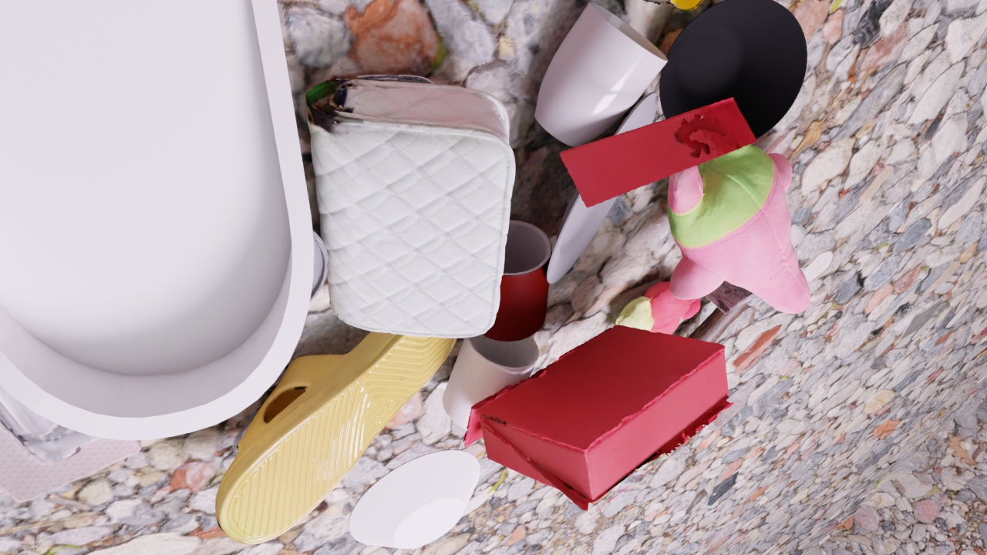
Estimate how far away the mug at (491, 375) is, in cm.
72.3
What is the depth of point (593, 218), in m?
0.591
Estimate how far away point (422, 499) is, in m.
0.838
